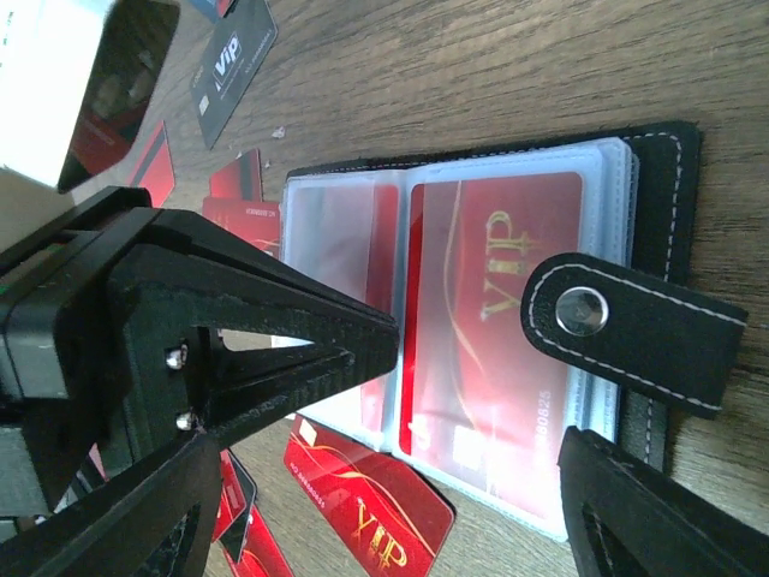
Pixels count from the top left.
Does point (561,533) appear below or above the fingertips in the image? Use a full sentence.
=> In the image, point (561,533) is below the fingertips.
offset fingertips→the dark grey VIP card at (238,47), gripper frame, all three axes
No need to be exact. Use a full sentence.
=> From the current fingertip position, the dark grey VIP card at (238,47) is reached by moving 80 millimeters left, 83 millimeters up and 202 millimeters forward.
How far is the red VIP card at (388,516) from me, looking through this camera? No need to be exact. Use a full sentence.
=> In camera coordinates, the red VIP card at (388,516) has a depth of 171 millimeters.
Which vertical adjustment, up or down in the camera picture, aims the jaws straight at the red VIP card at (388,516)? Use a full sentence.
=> Going by the hand-eye camera, the hand must shift toward the red VIP card at (388,516) down.
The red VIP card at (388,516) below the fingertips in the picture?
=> Yes.
